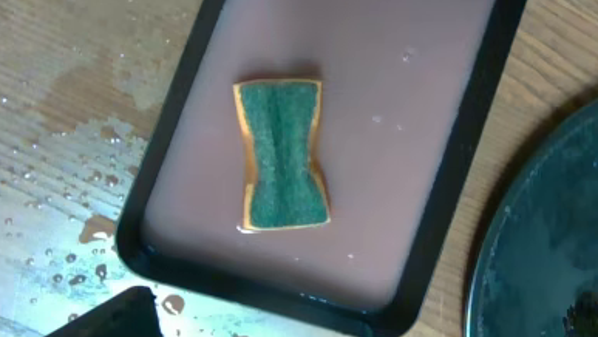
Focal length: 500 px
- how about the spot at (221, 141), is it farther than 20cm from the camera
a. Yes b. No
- a. Yes
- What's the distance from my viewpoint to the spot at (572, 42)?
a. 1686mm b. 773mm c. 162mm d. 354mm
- d. 354mm
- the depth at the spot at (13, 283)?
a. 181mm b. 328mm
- b. 328mm
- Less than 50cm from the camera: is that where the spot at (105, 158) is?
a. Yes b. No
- a. Yes
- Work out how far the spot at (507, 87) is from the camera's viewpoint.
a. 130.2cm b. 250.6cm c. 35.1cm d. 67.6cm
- c. 35.1cm
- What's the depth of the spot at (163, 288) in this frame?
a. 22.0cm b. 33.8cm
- b. 33.8cm
